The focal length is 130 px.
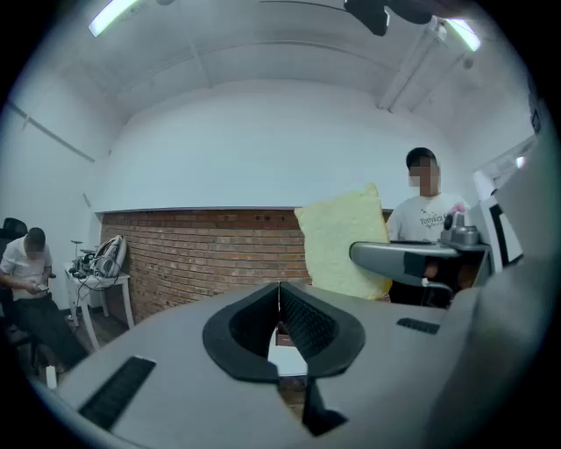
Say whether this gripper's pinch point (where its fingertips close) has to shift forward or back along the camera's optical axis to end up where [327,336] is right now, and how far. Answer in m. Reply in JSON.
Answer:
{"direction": "back", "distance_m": 0.054}

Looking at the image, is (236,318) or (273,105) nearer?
(236,318)

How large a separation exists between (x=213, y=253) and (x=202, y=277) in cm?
21.5

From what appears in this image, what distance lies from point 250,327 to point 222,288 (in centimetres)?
100.8

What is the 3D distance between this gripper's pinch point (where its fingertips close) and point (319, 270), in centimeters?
7.4

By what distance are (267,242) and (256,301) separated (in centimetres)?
88.4

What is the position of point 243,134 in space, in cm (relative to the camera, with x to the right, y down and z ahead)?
(-30.0, -70.8, 92.8)

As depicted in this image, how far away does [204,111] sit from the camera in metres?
0.988

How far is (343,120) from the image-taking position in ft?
2.975

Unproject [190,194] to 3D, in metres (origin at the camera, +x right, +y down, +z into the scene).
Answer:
(-0.664, -0.210, 0.858)

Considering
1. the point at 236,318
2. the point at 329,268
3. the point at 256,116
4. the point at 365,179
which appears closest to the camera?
the point at 236,318

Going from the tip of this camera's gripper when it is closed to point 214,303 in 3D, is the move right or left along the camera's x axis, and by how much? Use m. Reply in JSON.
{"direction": "left", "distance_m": 0.049}

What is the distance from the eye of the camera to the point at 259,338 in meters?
0.075

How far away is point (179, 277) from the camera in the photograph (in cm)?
88.2

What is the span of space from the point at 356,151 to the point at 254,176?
0.810 metres

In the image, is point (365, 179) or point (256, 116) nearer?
point (365, 179)

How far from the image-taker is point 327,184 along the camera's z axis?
86.8 centimetres

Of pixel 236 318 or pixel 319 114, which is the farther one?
pixel 319 114

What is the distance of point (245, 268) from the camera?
916 mm

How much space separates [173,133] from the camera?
0.953 m

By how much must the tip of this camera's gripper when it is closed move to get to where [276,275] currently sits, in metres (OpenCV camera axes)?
(-0.037, 0.329, 0.800)

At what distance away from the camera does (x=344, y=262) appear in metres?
0.154

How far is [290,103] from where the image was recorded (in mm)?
960

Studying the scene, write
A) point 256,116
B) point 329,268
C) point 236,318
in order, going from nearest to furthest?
1. point 236,318
2. point 329,268
3. point 256,116

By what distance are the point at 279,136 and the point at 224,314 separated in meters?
1.119

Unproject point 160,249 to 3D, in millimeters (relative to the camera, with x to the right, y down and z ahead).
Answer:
(-1054, 237, 920)
